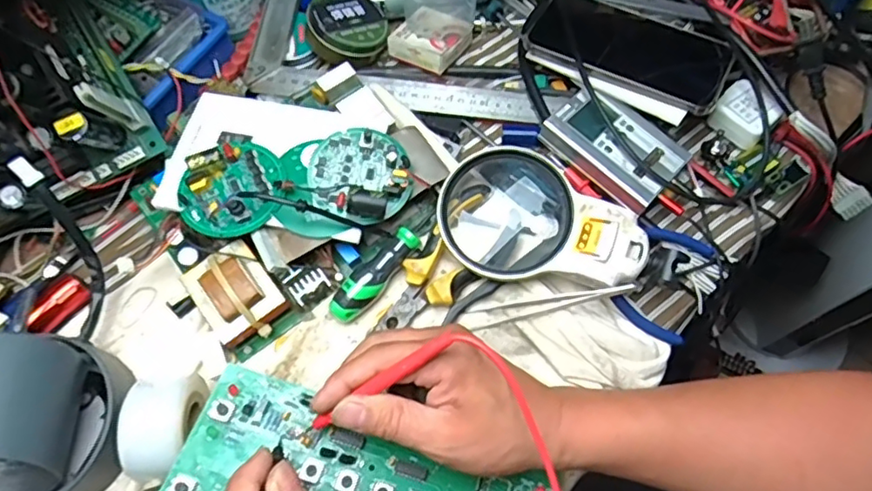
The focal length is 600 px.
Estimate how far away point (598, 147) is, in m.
0.47
